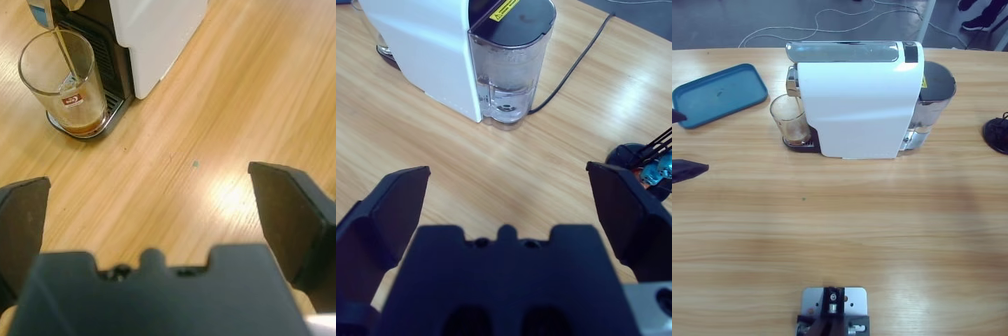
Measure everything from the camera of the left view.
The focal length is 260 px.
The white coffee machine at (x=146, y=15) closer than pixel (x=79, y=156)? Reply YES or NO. YES
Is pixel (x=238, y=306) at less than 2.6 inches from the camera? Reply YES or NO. YES
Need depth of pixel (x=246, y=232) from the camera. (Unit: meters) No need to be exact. It's 0.31 meters away.
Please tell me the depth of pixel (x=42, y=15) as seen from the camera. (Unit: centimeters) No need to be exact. Roughly 21 centimeters from the viewpoint.
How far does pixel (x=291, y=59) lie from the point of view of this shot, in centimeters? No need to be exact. Around 39 centimeters.
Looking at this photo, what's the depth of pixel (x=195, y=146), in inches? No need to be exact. I'd estimate 13 inches.
